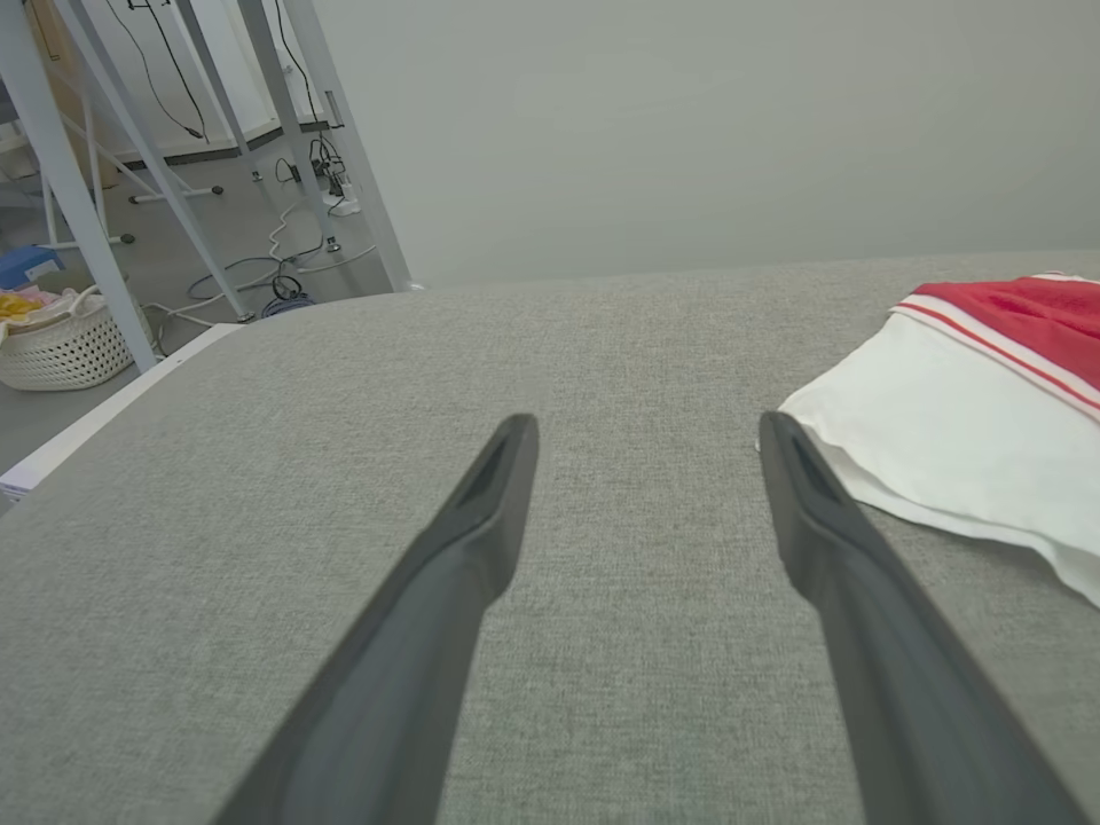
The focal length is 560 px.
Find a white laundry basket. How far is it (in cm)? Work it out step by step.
Pixel: (52, 339)
Opposite edges: (32, 312), (73, 390)
Span in pixels = sqrt((73 - 32)**2 + (390 - 312)**2) = 88 px
True span ~ 15.6 cm
Distance = focal length * true span / span in pixels = 560 * 15.6 / 88 = 99.3 cm
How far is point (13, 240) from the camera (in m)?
1.801
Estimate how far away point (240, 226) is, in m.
1.694
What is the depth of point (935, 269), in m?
0.337
